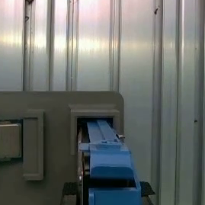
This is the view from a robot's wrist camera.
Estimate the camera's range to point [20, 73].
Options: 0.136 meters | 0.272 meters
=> 0.272 meters
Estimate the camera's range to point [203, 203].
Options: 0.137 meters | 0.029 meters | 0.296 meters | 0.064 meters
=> 0.296 meters
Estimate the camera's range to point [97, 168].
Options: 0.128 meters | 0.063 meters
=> 0.128 meters
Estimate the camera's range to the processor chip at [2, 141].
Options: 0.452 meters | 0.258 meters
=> 0.258 meters
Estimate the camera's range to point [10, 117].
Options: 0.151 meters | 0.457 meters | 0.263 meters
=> 0.263 meters
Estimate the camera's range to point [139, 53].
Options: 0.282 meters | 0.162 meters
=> 0.282 meters
